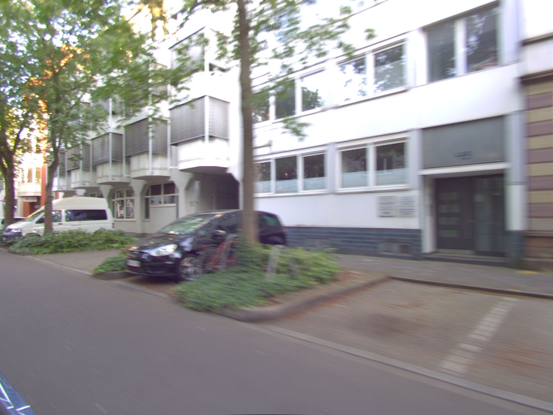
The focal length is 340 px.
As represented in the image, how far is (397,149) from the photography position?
45.2ft

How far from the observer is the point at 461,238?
10175 millimetres

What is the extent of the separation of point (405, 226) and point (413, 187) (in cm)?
112

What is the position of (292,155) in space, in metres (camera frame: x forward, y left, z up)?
(12.94, -0.60, 1.88)

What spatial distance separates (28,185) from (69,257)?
91.1ft

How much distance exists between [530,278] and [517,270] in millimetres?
704

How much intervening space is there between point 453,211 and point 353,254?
3.21 metres

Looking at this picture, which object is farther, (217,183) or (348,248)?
(217,183)

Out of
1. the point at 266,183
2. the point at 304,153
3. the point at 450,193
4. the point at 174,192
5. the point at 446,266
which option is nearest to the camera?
the point at 446,266

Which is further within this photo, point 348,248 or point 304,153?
point 304,153

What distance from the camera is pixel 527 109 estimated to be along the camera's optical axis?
824 cm

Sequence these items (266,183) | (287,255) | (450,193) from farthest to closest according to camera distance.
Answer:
1. (266,183)
2. (450,193)
3. (287,255)

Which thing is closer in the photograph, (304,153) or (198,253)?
(198,253)

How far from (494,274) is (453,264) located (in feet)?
4.49

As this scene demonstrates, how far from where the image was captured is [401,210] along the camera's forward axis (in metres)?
10.3

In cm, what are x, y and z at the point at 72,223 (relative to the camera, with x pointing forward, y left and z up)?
(1704, 1024, -77)

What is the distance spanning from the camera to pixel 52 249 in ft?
44.5

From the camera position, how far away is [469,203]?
10.00 meters

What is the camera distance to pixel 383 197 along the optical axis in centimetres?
1064

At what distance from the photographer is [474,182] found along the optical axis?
9.95 metres

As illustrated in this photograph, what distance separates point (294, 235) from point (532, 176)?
23.6 feet

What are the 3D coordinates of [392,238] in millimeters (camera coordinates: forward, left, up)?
(10466, -3477, -918)

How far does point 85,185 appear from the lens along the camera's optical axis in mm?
24036
